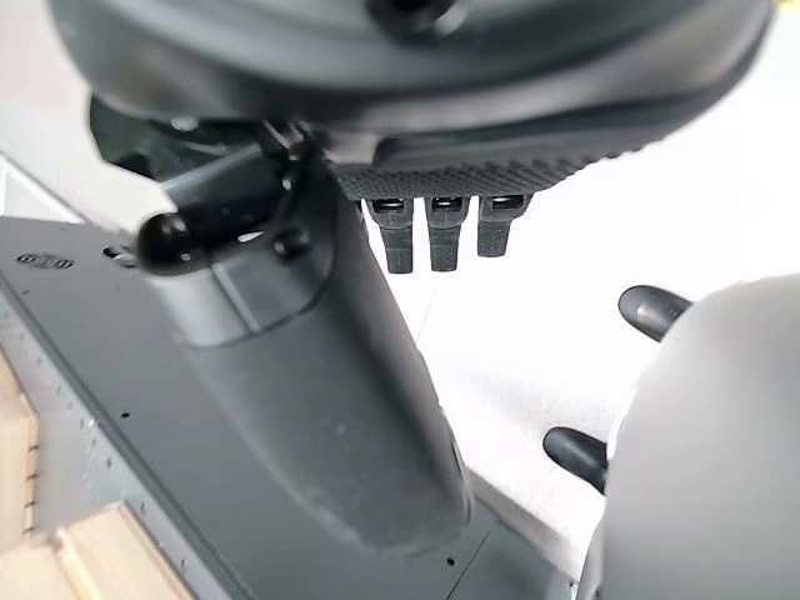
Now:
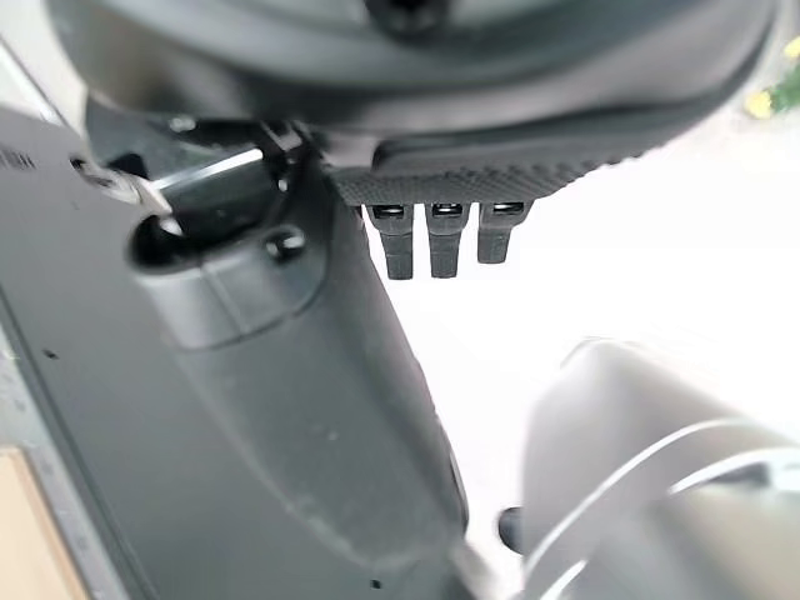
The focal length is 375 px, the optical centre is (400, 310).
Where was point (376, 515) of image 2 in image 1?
moved
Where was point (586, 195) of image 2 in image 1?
hidden
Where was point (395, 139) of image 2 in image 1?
on the gripper
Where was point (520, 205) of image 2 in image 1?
on the gripper
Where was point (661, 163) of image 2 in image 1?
hidden
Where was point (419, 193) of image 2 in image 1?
on the gripper
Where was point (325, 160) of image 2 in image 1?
on the gripper
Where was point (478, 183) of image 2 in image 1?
on the gripper
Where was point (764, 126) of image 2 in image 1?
hidden
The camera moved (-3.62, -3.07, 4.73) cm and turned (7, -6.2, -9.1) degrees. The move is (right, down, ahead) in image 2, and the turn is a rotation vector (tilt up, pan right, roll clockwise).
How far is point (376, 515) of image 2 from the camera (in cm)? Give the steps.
Match in image 1: it moved, so can't triangulate
Depth by eye ≈ 7.2 cm
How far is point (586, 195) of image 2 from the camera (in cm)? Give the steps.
Match in image 1: hidden, so can't triangulate
Depth by eye ≈ 51.5 cm
